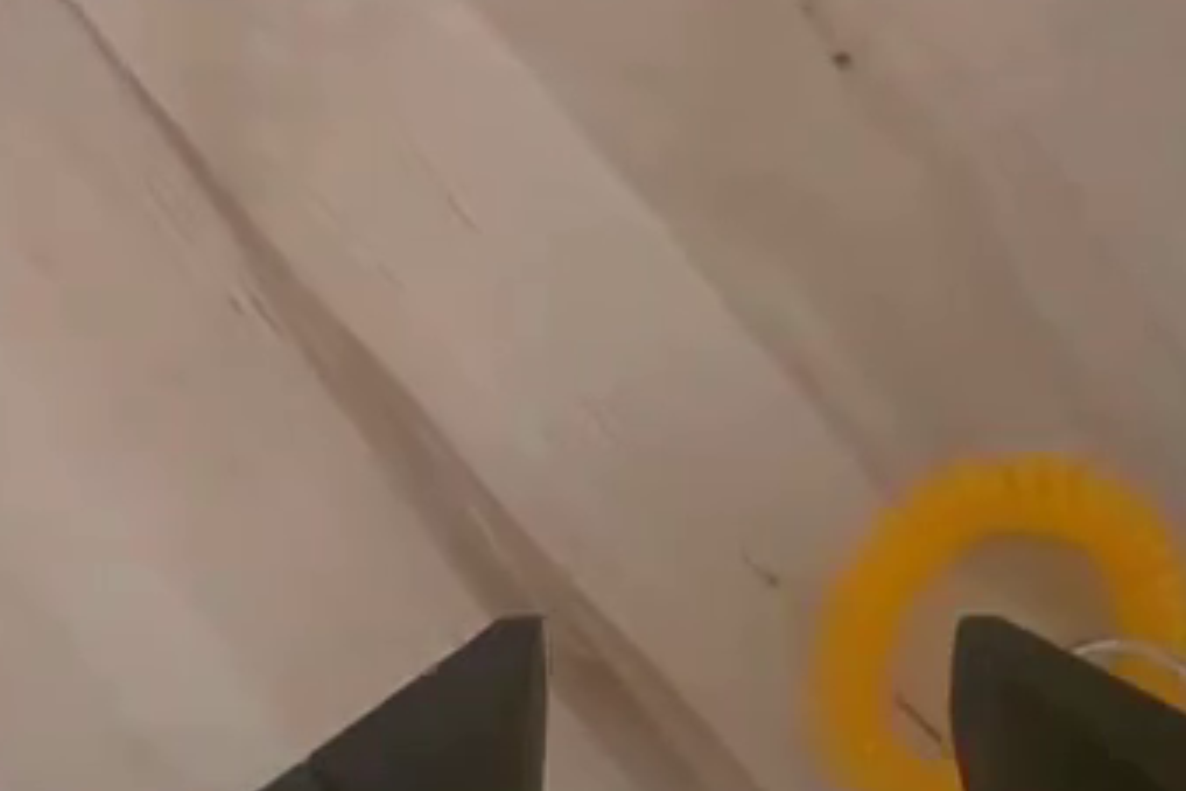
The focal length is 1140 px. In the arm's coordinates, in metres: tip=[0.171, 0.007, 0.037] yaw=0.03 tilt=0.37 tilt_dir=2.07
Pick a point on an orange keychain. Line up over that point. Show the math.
Orange keychain: pixel (862, 638)
Going straight down, the gripper lands at: (794, 585)
Error right in the picture ≈ 0.011 m
Error up in the picture ≈ -0.007 m
Picture right, in the arm's axes = (cos(yaw), sin(yaw)) = (cos(0.03), sin(0.03)) = (1.000, 0.030)
Picture up, in the arm's axes = (-sin(yaw), cos(yaw)) = (-0.030, 1.000)
Move = error right · picture right + error up · picture up = 0.011 · (1.000, 0.030) + (-0.007) · (-0.030, 1.000) = (0.011, -0.007) m
Goal = tip + move = (0.171, 0.007) + (0.011, -0.007) = (0.182, 0.000) m
Distance to move = √(0.011² + (-0.007)²) = 0.013 m
Lined up before the move (within 0.02 m)? 0.013 < 0.02, so yes
